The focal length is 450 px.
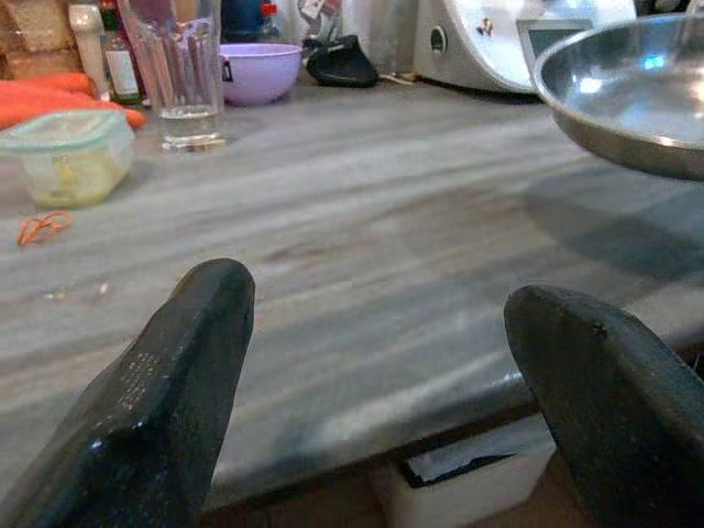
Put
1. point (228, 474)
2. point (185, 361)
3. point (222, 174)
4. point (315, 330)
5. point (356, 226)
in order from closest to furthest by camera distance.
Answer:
point (185, 361) < point (228, 474) < point (315, 330) < point (356, 226) < point (222, 174)

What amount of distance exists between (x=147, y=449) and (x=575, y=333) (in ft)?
0.230

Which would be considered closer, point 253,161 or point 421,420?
point 421,420

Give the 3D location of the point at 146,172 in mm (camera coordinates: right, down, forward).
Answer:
(-166, -72, 353)

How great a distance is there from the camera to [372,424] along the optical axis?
0.495 ft

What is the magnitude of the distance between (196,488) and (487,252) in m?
0.203

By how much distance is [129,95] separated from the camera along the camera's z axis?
55.8cm

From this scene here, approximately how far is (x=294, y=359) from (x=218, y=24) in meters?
0.328

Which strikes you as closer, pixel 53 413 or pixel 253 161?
pixel 53 413

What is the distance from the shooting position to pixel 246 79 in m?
0.527

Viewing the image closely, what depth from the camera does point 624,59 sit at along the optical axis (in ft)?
0.892

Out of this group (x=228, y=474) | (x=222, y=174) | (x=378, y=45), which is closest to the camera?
(x=228, y=474)

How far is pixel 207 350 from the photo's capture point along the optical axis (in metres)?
0.072

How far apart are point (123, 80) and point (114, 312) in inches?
18.43

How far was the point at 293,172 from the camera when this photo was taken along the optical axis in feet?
1.159

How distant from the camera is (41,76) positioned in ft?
1.705

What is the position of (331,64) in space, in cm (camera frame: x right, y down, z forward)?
(-3.6, -29.4, 65.9)

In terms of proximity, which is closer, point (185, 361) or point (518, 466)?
point (185, 361)

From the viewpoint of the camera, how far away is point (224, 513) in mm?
138

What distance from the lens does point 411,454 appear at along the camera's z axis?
0.158 meters

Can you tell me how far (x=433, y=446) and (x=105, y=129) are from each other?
0.289 meters

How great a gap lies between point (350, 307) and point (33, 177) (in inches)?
8.86

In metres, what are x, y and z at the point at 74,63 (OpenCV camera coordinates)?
(-0.353, -0.250, 0.554)
